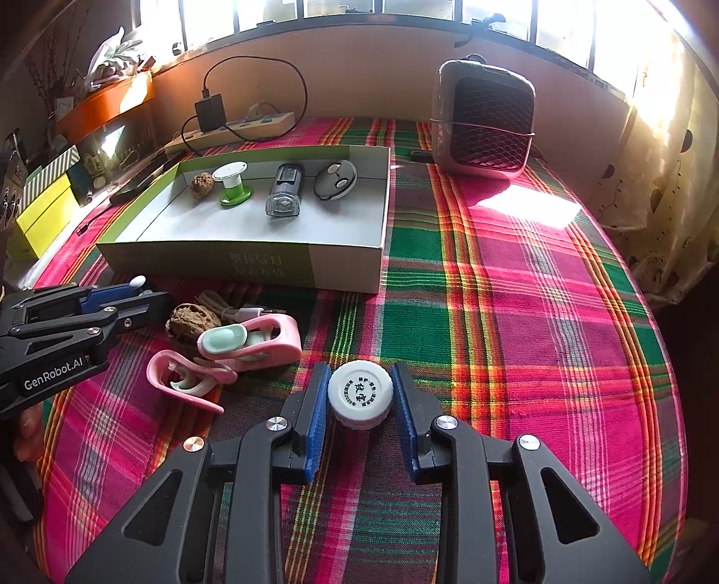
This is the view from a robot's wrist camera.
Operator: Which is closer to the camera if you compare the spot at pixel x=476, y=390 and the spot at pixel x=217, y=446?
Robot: Should be the spot at pixel x=217, y=446.
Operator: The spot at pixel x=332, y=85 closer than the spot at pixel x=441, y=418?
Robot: No
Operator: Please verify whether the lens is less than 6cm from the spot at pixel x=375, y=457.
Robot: No
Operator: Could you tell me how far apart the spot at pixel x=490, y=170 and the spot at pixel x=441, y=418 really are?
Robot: It comes to 27.5cm.
